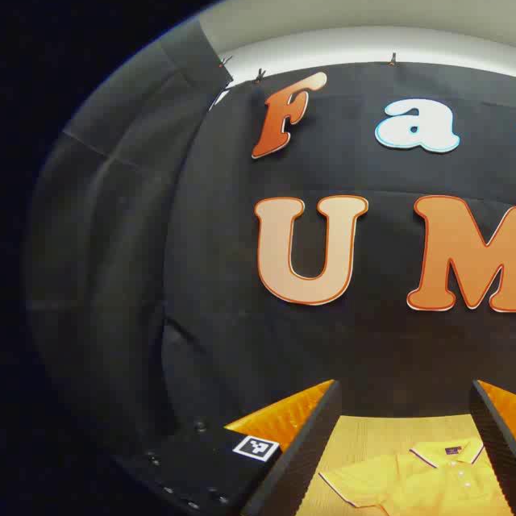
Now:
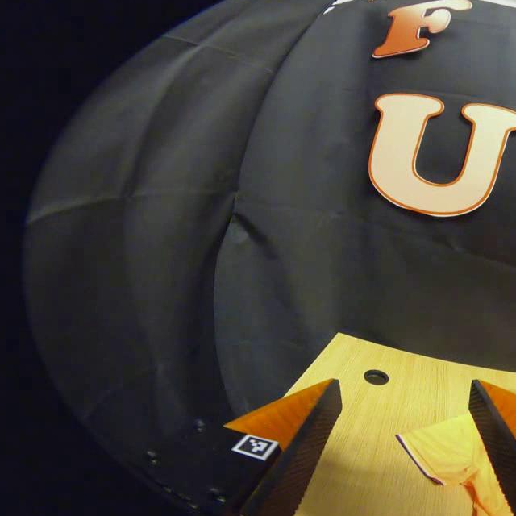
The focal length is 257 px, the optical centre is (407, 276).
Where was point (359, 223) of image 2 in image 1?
[260, 317]
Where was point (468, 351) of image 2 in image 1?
[372, 407]
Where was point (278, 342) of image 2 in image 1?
[225, 419]
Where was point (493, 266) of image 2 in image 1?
[372, 335]
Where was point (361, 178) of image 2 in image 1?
[256, 279]
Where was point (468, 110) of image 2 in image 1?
[322, 205]
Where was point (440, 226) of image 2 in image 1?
[321, 312]
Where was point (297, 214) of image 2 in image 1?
[213, 314]
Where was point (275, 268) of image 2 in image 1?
[207, 360]
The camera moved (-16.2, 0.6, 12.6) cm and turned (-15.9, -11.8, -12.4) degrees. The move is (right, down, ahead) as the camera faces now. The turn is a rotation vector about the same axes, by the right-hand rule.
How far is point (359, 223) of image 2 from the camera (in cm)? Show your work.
In image 1: (260, 317)
Lens distortion: too large to triangulate
Depth by eye ≈ 57.4 cm
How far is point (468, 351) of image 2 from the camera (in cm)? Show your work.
In image 1: (372, 407)
Lens distortion: too large to triangulate
Depth by eye ≈ 63.0 cm
